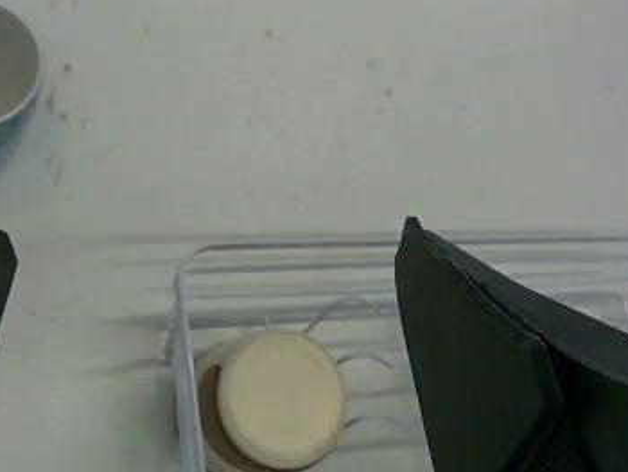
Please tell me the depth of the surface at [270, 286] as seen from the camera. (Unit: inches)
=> 18.7 in
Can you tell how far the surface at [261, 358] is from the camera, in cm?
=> 34.1 cm
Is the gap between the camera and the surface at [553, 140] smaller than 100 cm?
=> yep
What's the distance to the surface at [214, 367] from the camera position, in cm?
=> 35.2 cm
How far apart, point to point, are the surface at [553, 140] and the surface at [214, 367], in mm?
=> 407 mm
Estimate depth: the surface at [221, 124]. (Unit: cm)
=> 49.9 cm
